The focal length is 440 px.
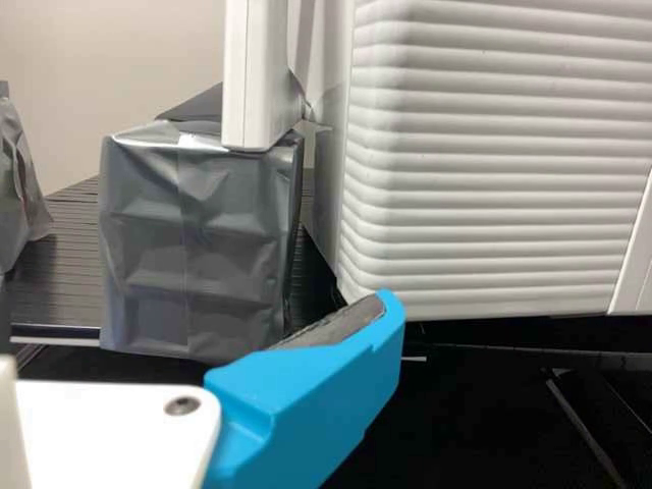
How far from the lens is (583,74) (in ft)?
0.559

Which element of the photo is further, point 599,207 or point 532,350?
point 532,350

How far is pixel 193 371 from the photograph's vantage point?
0.250 m

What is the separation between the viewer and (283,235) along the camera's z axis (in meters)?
0.205

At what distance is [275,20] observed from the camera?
0.595ft

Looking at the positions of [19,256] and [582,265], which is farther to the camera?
[19,256]

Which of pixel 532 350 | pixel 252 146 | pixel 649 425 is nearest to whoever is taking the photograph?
pixel 252 146

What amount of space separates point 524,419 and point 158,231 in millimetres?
254

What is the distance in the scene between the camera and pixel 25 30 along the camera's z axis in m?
0.693

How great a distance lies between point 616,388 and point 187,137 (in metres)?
0.329

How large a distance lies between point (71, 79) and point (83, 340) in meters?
0.611

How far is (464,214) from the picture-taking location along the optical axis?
0.613ft

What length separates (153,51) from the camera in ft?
2.245

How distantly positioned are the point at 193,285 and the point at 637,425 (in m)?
0.295

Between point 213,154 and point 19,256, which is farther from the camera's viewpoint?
point 19,256

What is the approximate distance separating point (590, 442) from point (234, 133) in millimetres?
279

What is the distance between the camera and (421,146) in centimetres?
17.6

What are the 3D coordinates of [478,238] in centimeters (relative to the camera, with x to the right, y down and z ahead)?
(6.5, -0.3, 19.1)

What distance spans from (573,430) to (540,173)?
7.61 inches

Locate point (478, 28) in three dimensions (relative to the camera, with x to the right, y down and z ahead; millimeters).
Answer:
(56, -79, 164)

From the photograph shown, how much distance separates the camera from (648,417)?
0.300m

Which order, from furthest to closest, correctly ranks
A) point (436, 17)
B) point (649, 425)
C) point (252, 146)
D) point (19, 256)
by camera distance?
point (19, 256) > point (649, 425) > point (252, 146) > point (436, 17)

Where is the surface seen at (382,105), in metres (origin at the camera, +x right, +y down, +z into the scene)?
(0.022, -0.054, 0.171)
